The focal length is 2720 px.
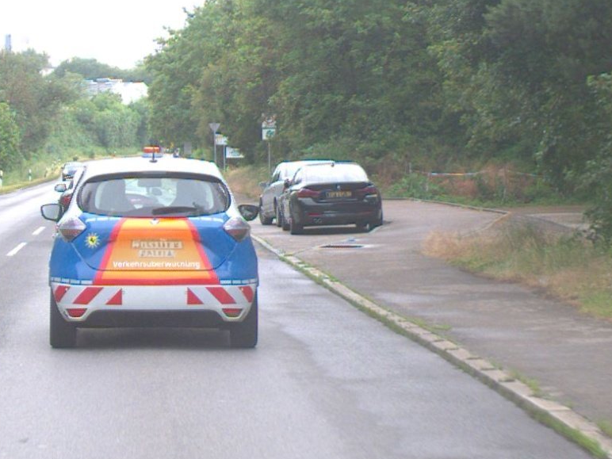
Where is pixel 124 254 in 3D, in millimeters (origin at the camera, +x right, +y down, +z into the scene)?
(-1394, 193, 20790)

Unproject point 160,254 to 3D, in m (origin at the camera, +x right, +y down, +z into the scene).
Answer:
(-1.12, 0.20, 20.98)

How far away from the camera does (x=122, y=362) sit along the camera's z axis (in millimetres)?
20595

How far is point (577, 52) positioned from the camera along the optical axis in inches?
1365

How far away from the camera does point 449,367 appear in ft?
66.4

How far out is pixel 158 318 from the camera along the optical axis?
2094 cm

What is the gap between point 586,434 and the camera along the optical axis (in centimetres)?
1540

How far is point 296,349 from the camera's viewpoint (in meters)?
21.9

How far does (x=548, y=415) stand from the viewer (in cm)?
1671

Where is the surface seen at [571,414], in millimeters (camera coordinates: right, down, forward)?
(1567, 1085, 16182)

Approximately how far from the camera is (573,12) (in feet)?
93.3

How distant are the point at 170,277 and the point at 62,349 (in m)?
1.25

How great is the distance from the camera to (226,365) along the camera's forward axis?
66.0 ft
